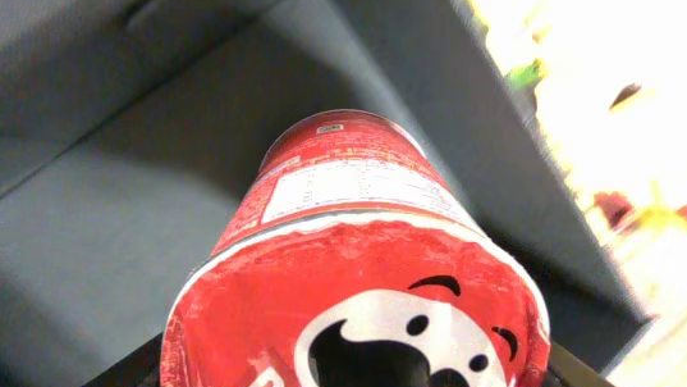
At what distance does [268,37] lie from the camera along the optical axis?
0.585 feet

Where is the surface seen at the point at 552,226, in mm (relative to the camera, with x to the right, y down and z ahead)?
(80, 13, 157)

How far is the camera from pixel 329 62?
18.7cm

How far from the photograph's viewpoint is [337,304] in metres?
0.063

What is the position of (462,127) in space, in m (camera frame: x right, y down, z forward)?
(0.048, -0.026, 0.165)

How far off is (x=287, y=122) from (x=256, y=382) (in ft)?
0.440

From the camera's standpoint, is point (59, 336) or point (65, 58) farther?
point (59, 336)

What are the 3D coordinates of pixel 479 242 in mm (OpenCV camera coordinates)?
(21, 7, 63)

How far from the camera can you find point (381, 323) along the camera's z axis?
0.064 metres

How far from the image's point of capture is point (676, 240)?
25.7 centimetres

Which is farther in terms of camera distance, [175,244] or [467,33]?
[175,244]

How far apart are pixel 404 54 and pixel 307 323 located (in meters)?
0.128

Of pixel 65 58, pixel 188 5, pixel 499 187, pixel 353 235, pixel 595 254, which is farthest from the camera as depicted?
pixel 499 187

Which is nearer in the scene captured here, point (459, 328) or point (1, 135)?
point (459, 328)

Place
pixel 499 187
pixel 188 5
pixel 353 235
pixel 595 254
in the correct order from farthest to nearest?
pixel 499 187 → pixel 595 254 → pixel 188 5 → pixel 353 235

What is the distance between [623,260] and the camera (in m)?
0.246

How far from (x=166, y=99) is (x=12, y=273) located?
0.088 m

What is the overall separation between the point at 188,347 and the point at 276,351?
0.043ft

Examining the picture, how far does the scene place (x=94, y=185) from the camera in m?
0.165

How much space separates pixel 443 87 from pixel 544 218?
0.064 m

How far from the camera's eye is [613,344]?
0.149 metres

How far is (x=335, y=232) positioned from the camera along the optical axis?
6.1cm

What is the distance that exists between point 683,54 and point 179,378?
0.315 m
